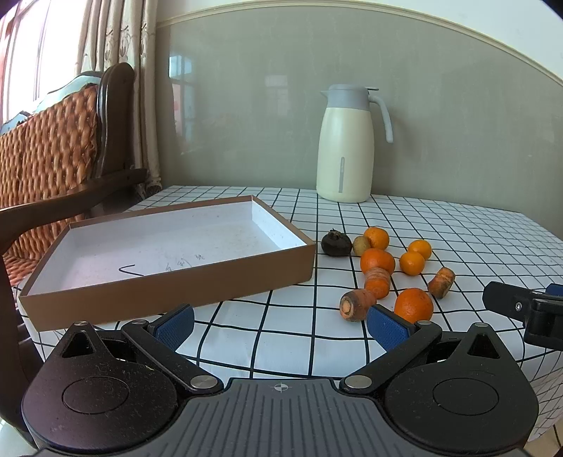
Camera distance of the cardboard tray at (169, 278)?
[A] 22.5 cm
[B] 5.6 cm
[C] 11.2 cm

[A]

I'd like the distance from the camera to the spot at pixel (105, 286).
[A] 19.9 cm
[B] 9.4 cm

[A]

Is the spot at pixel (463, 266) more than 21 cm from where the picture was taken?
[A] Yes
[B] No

[A]

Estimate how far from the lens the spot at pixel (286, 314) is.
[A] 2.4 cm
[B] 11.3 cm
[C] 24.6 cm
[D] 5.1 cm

[C]

